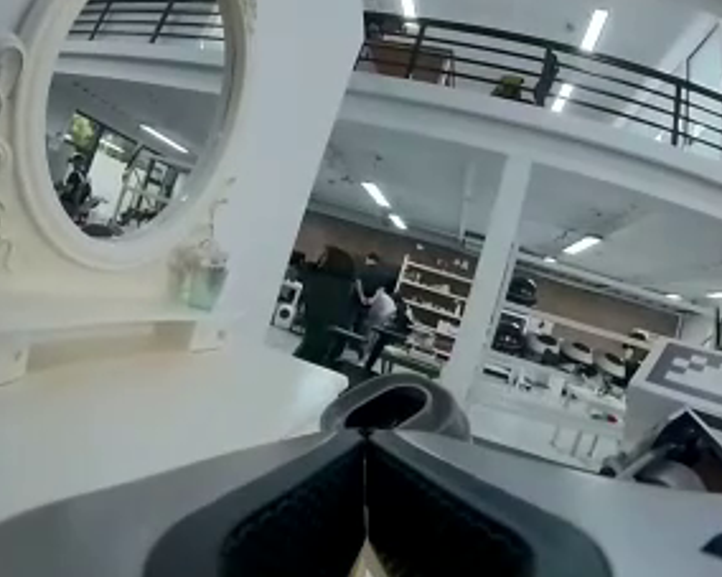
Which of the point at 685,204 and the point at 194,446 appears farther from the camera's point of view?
the point at 685,204

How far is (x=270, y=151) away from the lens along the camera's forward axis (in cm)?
103.9

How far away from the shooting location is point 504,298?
2945mm

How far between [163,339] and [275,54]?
752 mm

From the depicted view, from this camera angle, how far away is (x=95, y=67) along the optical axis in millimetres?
486

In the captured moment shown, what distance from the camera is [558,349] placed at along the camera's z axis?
289.1 cm

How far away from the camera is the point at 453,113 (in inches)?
118.43

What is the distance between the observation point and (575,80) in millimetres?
3503

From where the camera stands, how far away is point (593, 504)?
2.63 inches

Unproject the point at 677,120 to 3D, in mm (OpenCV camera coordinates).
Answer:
(2852, -1439, 2627)

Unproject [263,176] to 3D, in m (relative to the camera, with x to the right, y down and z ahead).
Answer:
(-0.281, -0.315, 1.044)

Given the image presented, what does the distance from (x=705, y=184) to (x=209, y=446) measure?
382.9 cm

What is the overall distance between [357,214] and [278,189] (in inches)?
196.43

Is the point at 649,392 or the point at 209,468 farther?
the point at 649,392

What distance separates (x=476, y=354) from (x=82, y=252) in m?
2.74

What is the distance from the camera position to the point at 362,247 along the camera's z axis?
606.9 centimetres

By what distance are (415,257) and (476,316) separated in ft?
10.14

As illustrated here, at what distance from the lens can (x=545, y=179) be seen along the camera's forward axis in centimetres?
314.4

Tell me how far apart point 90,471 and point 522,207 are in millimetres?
3100

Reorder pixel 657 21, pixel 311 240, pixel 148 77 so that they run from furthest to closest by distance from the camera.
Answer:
pixel 311 240 > pixel 657 21 > pixel 148 77

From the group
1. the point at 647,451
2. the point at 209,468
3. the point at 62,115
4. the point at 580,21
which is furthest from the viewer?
the point at 580,21

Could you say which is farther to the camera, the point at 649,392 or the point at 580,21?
the point at 580,21

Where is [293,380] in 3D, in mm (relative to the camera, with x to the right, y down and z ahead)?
(-155, 212, 878)
